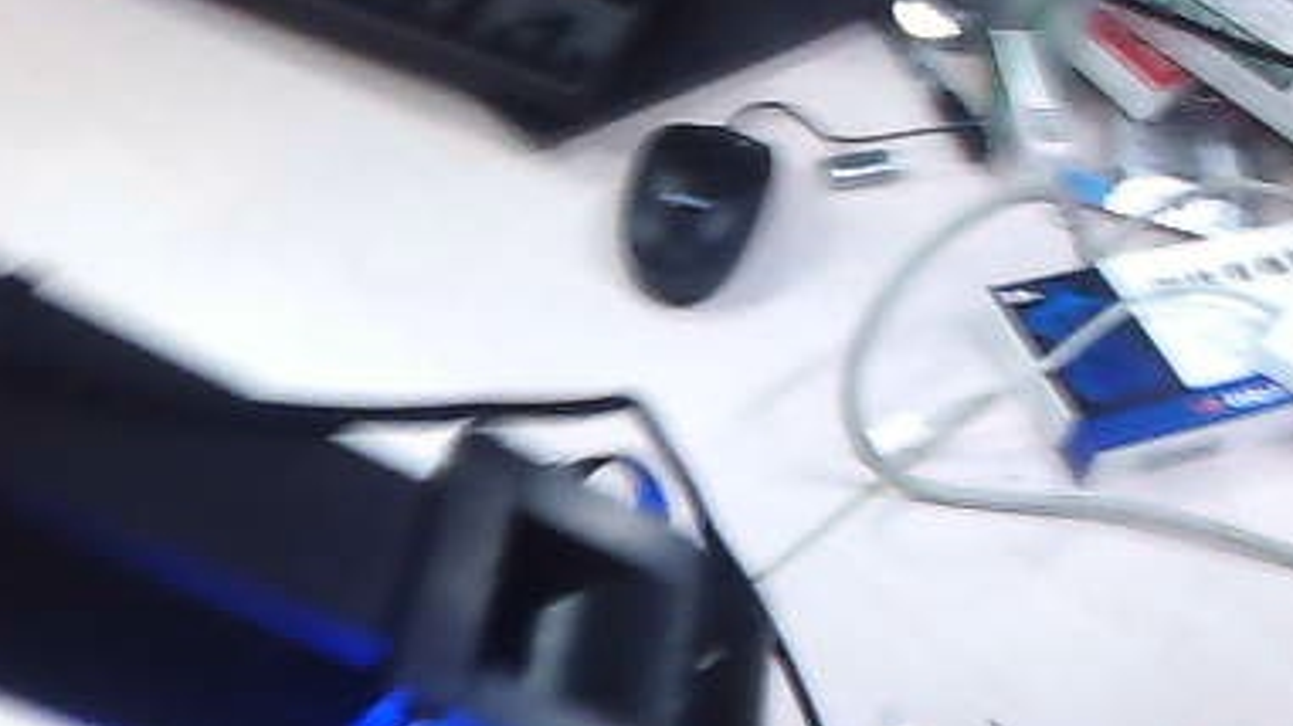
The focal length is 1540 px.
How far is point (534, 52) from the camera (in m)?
0.692
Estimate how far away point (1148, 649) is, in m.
0.568
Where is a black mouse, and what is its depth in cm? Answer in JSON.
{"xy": [700, 181], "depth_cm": 65.5}
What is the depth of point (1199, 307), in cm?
65.1
